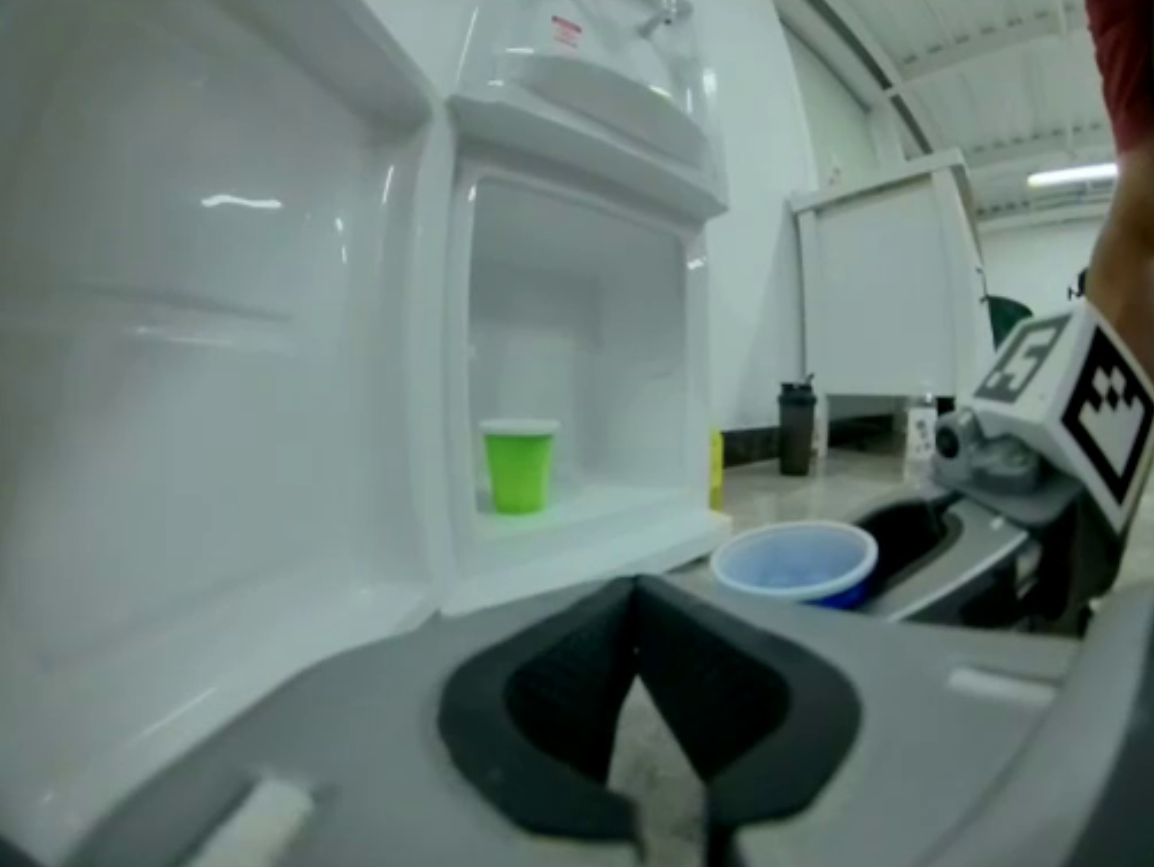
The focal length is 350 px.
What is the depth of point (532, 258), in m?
0.391
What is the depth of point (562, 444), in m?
0.466
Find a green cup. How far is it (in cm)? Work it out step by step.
Location: (518, 447)
Endpoints: (490, 466), (550, 466)
Size in pixels = 550 - 490 = 60 px
Physical size ≈ 5.3 cm
Depth = focal length * physical size / size in pixels = 350 * 5.3 / 60 = 30.9 cm
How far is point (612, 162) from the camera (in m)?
0.272
